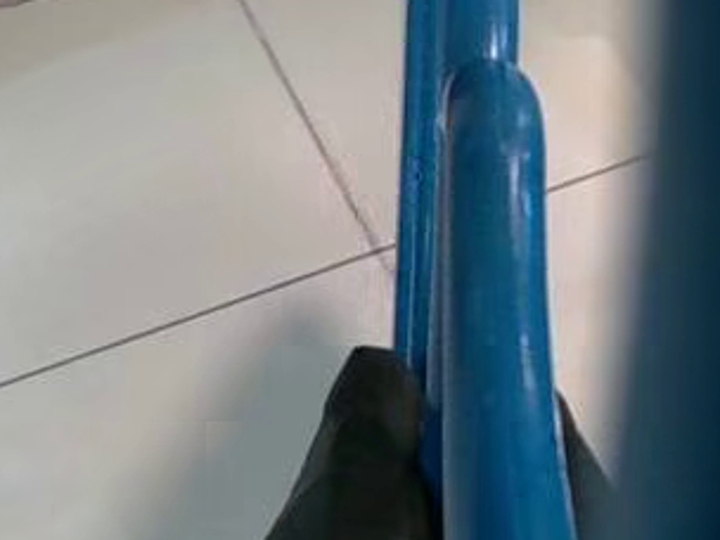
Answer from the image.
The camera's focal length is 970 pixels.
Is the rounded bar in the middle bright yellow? No, it's blue.
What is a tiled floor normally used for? It gives people a hard, easy-to-clean surface to walk on.
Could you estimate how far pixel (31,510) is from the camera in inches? 32.3 inches
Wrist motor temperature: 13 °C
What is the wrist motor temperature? 13 °C
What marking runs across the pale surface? Thin dark straight lines
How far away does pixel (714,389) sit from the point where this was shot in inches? 3.4 inches
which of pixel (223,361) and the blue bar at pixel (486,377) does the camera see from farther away Pixel (223,361)
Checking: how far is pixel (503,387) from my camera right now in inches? 2.8 inches
